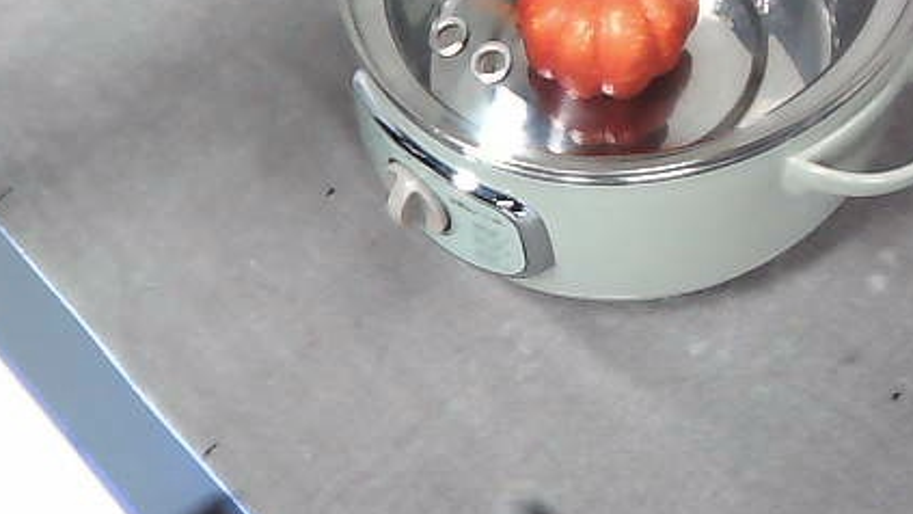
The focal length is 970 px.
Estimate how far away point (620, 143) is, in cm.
49.0
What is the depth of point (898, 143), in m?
0.482
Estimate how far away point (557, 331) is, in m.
0.489
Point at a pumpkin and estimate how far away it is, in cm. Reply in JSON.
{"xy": [605, 7], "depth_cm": 42.8}
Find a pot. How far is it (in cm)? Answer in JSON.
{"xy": [668, 193], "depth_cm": 36.8}
